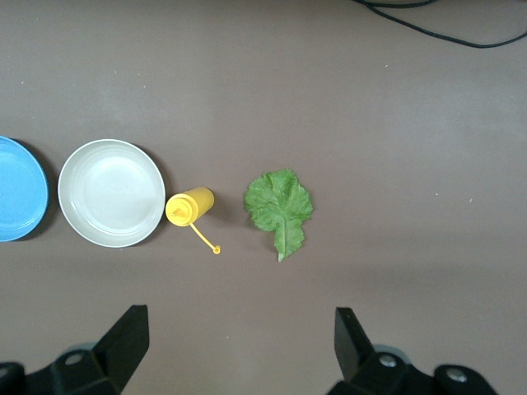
[request] What gripper opening do I need for the green lettuce leaf, in cm? Tell me briefly.
[reply] Around 11.0 cm across.
[request] Can you tell how far the yellow squeeze bottle is from the camera, in cm? Tell me briefly.
[reply] Close to 44.6 cm.
